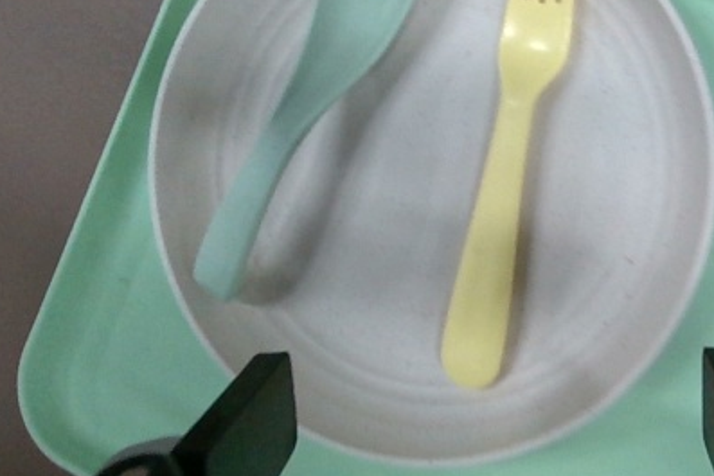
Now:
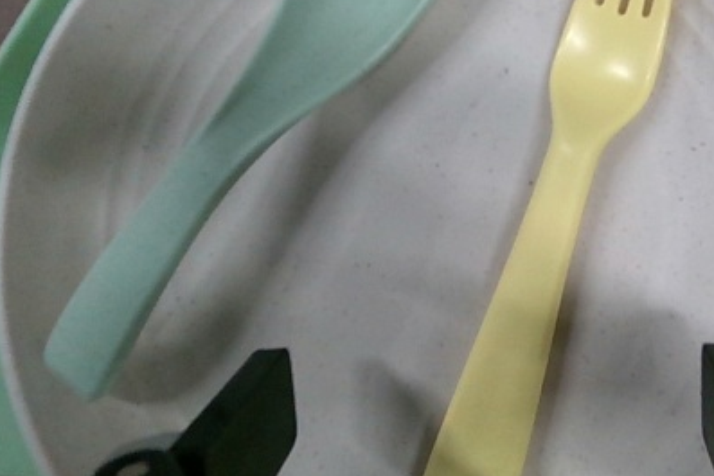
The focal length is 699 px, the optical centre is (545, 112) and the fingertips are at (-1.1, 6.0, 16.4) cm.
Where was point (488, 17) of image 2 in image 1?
[452, 16]
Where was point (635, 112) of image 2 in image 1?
[557, 72]
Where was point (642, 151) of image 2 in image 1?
[568, 97]
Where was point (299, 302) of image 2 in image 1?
[349, 229]
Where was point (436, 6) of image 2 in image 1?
[415, 14]
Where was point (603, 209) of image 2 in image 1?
[545, 140]
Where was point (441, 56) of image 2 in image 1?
[424, 48]
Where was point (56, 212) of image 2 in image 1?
[188, 172]
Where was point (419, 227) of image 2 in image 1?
[423, 168]
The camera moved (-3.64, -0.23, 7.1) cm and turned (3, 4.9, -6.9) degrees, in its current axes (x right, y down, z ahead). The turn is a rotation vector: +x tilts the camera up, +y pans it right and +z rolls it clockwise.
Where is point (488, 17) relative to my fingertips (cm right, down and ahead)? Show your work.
Match in image 1: (452, 16)
Lens distortion: small
Corrected for the turn = (452, 16) rotated by (-3, -4.9, 6.9) degrees = (401, 38)
Shift in x = 401 - 488 = -87 px
Pixels from centre = 401 - 545 = -144 px
Depth = (focal length * move right - pixels from centre * move ahead) / shift = (699 * (-3.64) - (-144) * 7.1) / (-87) = (-2544.36 - (-1022.4)) / (-87) = -1521.96 / (-87) = 17.5 cm
Right of the camera = (x - centre x) * depth / focal length = (488 - 545) * 17.5 / 699 = -1.4 cm
Down from the camera = (y - centre y) * depth / focal length = (17 - 112) * 17.5 / 699 = -2.4 cm
From the fingertips = (right, down, depth) - fingertips = (-1.4, -2.4, 17.5) - (-1.1, 6.0, 16.4) = (-0.3, -8.4, 1.1) cm
Would closing now pinch that exact spot? no
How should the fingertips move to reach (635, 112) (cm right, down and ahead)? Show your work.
Match in image 1: (557, 72)
Lens distortion: small
Corrected for the turn = (557, 72) rotated by (-3, -4.9, 6.9) degrees = (500, 107)
Shift in x = 500 - 635 = -135 px
Pixels from centre = 500 - 545 = -45 px
Depth = (focal length * move right - pixels from centre * move ahead) / shift = (699 * (-3.64) - (-45) * 7.1) / (-135) = (-2544.36 - (-319.5)) / (-135) = -2224.86 / (-135) = 16.5 cm
Right of the camera = (x - centre x) * depth / focal length = (635 - 545) * 16.5 / 699 = 2.1 cm
Down from the camera = (y - centre y) * depth / focal length = (112 - 112) * 16.5 / 699 = 0.0 cm
From the fingertips = (right, down, depth) - fingertips = (2.1, 0.0, 16.5) - (-1.1, 6.0, 16.4) = (3.2, -6.0, 0.1) cm
Would closing now pinch that exact spot? no
